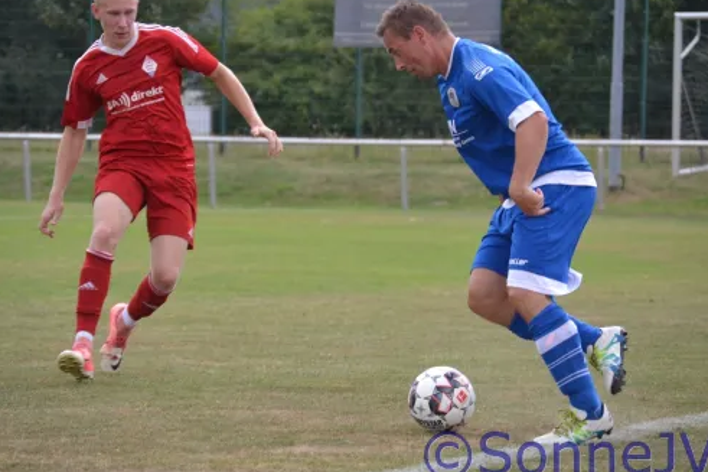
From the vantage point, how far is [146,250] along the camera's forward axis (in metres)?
27.7

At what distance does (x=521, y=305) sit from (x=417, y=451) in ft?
2.39

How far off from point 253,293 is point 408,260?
542cm

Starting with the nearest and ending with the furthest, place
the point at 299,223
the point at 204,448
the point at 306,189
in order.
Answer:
the point at 204,448, the point at 299,223, the point at 306,189

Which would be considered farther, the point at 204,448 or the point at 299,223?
the point at 299,223

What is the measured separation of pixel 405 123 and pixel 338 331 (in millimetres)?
29734

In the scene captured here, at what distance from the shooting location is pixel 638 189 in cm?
4141

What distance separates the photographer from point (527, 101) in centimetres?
1008

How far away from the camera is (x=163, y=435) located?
10.5m

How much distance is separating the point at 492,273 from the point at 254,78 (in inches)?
1423

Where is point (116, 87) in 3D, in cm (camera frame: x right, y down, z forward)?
(-118, -74, 1376)

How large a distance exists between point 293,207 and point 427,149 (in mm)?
3332

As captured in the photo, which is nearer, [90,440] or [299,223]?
[90,440]

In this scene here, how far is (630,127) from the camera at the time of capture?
1769 inches

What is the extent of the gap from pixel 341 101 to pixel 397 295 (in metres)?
26.0

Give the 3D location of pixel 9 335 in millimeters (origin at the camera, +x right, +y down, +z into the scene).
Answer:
(-2028, 585, 16282)

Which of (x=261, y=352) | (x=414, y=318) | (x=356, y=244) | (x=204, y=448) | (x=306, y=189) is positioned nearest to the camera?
(x=204, y=448)

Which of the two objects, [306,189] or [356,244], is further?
[306,189]

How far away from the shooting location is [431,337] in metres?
16.5

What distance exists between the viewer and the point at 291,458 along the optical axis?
9.71 meters

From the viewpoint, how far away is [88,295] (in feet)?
43.8

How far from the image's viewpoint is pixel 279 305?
19.5 metres

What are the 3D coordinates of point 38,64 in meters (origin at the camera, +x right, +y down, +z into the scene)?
(-5.41, -2.94, 47.42)
